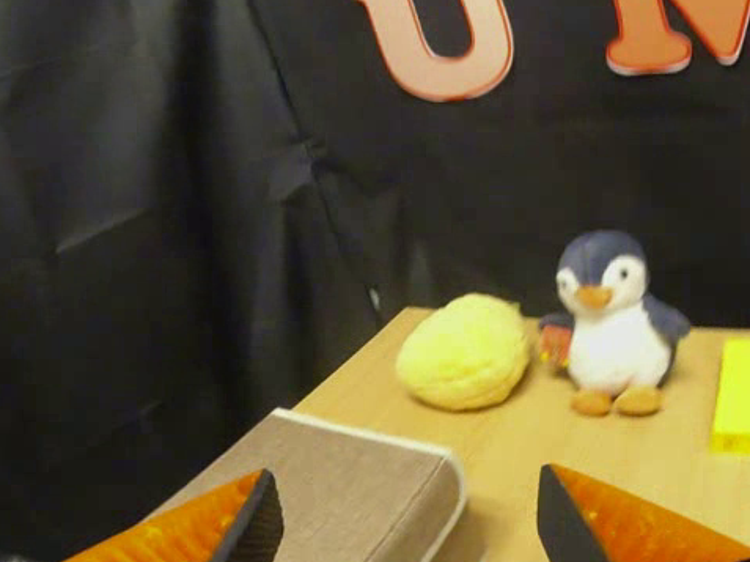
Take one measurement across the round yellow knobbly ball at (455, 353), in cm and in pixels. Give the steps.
Real size ≈ 16.0 cm
Edges: (397, 353), (530, 353)
Apparent size = 530 - 397 = 133 px
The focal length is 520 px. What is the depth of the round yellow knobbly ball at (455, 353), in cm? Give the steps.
Depth = focal length · real size / apparent size = 520 · 16.0 / 133 = 62.6 cm
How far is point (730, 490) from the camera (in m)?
0.38
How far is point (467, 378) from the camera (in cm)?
57.6
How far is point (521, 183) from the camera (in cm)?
82.5
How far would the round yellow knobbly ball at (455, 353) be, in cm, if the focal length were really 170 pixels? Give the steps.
Depth = focal length · real size / apparent size = 170 · 16.0 / 133 = 20.5 cm
